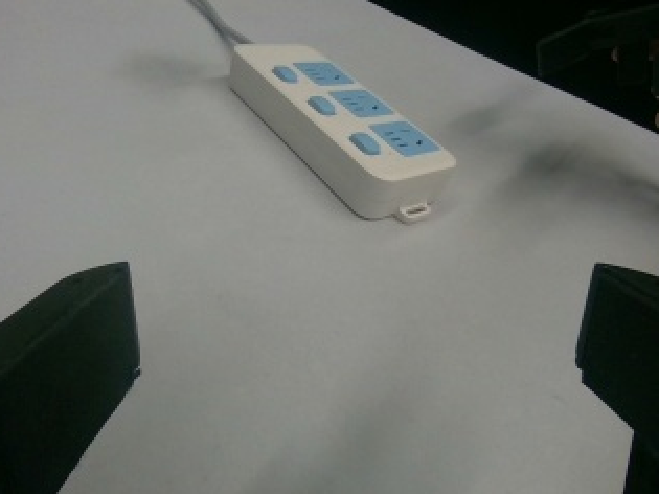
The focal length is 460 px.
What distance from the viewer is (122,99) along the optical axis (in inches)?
11.11

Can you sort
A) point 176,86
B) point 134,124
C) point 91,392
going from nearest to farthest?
point 91,392
point 134,124
point 176,86

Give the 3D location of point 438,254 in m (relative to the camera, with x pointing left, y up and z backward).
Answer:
(-0.059, -0.004, -0.250)

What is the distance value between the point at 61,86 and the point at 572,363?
1.067 ft

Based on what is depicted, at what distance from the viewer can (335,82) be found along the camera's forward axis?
1.017ft

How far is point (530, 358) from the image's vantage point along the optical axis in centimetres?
21.2

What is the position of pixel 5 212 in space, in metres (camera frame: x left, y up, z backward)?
(0.143, 0.015, -0.194)

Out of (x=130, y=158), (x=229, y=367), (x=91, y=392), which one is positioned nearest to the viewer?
(x=91, y=392)

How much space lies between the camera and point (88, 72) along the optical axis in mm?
295

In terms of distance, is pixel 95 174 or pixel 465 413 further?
pixel 95 174

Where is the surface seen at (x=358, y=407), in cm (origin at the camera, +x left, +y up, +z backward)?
(-1.1, -6.0, -17.1)

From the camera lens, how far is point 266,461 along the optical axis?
0.487ft

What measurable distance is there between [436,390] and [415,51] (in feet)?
1.348

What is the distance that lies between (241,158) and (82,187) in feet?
0.291

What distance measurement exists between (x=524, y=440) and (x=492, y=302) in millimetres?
73

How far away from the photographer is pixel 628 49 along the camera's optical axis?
1.062ft

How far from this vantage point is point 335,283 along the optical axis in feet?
0.704

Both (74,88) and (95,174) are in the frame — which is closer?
(95,174)

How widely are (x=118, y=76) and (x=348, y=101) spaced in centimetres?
15.7

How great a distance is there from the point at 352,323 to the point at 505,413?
0.236 ft

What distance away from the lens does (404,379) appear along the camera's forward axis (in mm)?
185

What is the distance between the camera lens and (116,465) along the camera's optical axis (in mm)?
135
